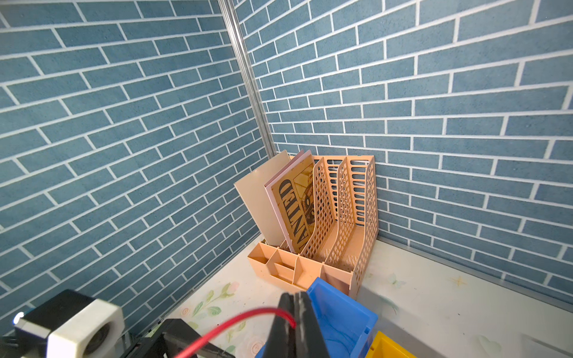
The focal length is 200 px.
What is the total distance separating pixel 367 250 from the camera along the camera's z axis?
61.9 centimetres

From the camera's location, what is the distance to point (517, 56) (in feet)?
1.081

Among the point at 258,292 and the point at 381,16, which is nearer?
the point at 381,16

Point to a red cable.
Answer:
[248, 316]

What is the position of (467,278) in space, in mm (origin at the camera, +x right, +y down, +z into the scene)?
(464, 226, 524)

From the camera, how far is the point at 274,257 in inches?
24.54

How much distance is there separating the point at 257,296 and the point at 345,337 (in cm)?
27.6

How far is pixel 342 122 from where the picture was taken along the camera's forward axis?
0.607m

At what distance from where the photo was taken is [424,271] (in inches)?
22.35

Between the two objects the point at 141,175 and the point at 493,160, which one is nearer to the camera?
the point at 493,160

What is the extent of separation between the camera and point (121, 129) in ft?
1.773

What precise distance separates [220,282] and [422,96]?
0.782 meters

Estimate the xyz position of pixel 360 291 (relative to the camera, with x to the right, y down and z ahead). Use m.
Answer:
(0.201, 0.276, 0.565)

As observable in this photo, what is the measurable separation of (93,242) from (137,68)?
45.2cm

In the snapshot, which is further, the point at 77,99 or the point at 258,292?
the point at 258,292

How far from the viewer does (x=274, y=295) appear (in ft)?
2.026

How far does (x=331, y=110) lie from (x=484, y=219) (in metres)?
0.458

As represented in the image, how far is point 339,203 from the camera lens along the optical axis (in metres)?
0.616
